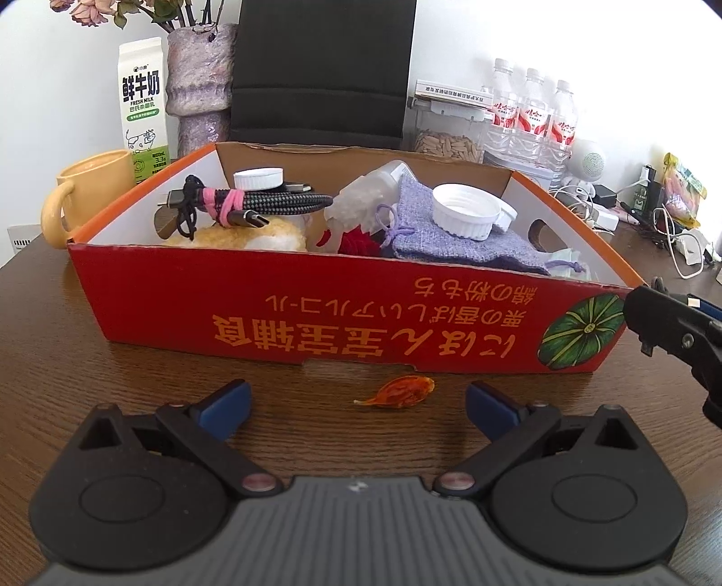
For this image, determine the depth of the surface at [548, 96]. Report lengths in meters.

About 0.441 m.

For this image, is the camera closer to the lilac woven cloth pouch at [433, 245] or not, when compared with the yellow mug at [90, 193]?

yes

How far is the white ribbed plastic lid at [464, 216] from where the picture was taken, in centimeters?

17.0 cm, roughly.

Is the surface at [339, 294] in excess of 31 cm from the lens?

no

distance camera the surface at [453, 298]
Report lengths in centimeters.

14.3 cm, roughly.

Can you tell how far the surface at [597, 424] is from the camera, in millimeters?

That's 72 mm.

